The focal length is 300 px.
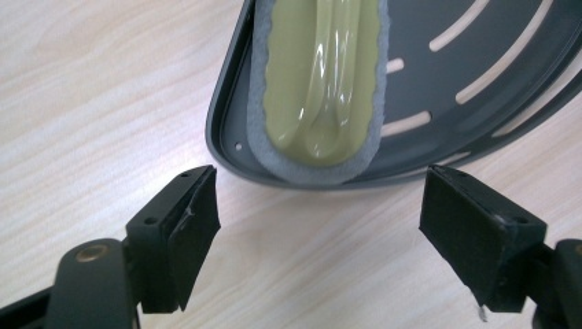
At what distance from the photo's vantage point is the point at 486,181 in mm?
207

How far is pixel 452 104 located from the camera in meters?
0.203

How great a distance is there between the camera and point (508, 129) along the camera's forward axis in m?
0.199

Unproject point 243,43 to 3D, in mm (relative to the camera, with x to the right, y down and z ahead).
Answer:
(-28, -71, 172)

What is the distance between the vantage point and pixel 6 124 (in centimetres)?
18.0

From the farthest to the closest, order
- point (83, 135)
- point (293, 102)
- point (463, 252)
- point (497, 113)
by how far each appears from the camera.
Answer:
point (497, 113), point (83, 135), point (293, 102), point (463, 252)

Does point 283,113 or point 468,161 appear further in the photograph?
point 468,161

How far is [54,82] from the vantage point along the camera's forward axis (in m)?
0.182

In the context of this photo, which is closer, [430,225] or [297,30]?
[430,225]

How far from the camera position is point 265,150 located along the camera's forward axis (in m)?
0.168

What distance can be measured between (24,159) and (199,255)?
17.1cm

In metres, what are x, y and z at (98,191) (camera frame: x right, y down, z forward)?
(-0.120, 0.016, 0.184)

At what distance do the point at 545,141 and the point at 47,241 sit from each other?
1.111 feet

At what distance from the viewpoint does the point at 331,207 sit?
0.647ft

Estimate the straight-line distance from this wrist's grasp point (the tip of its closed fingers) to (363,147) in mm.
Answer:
67

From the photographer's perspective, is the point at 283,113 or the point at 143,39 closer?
the point at 283,113

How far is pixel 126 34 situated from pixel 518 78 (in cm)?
26.4

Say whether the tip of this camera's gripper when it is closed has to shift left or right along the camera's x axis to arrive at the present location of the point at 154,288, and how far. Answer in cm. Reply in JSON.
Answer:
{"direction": "left", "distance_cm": 4.1}

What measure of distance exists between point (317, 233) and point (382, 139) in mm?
76

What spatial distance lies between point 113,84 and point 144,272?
0.160 m

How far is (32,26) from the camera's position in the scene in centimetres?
18.1

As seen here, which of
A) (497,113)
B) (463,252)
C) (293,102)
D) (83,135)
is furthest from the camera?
(497,113)

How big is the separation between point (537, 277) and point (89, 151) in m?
0.218

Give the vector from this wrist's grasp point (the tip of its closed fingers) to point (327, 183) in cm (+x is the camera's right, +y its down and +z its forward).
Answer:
(1.1, 0.3, 5.7)

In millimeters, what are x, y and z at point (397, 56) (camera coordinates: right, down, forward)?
(72, -73, 201)

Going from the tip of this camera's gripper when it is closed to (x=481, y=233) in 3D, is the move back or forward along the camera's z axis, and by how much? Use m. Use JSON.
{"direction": "back", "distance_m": 0.042}

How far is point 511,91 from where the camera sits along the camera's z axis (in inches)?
8.13
